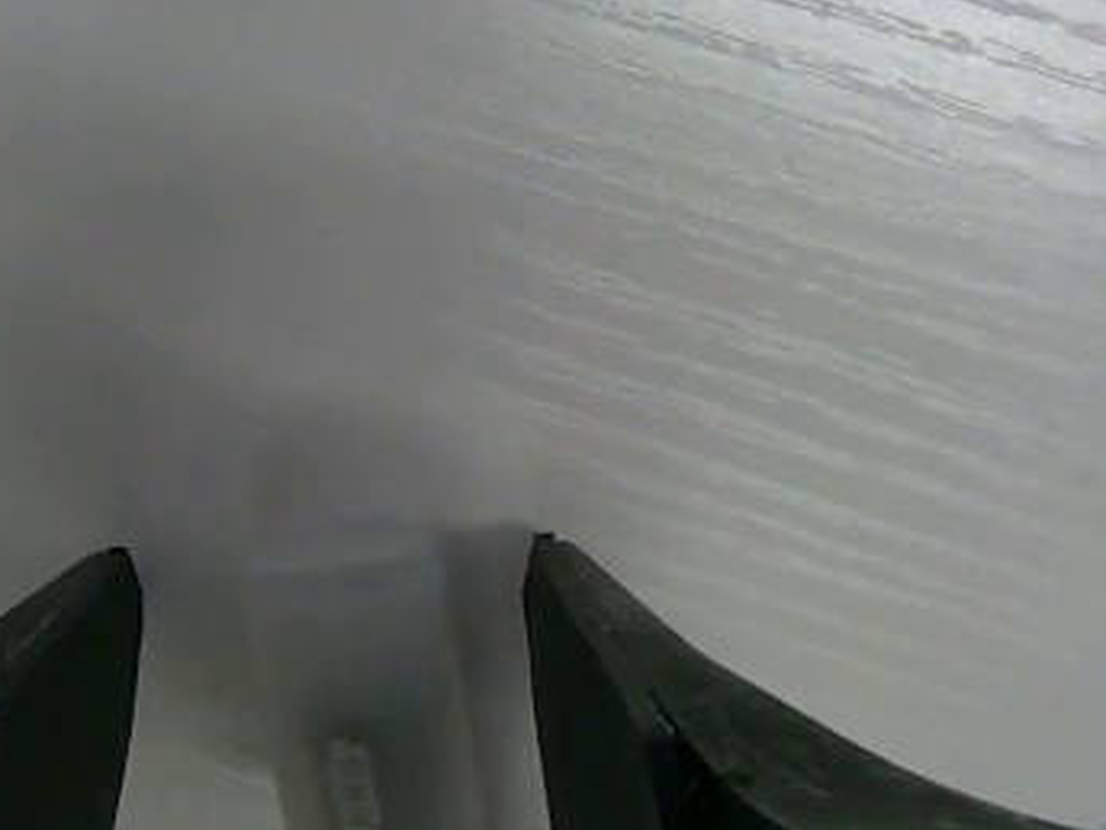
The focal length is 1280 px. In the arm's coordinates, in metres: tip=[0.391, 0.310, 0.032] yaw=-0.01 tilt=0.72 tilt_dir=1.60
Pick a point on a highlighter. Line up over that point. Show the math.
Highlighter: pixel (352, 628)
Spot straight below the gripper: (332, 572)
Error right in the picture ≈ 0.003 m
Error up in the picture ≈ -0.006 m
Picture right, in the arm's axes = (cos(yaw), sin(yaw)) = (cos(-0.01), sin(-0.01)) = (1.000, -0.010)
Picture up, in the arm's axes = (-sin(yaw), cos(yaw)) = (0.010, 1.000)
Move = error right × picture right + error up × picture up = 0.003 × (1.000, -0.010) + (-0.006) × (0.010, 1.000) = (0.003, -0.006) m
Goal = tip + move = (0.391, 0.310) + (0.003, -0.006) = (0.394, 0.304) m
Distance to move = √(0.003² + (-0.006)²) = 0.007 m
Lined up already (within 0.02 m)? 0.007 < 0.02, so yes
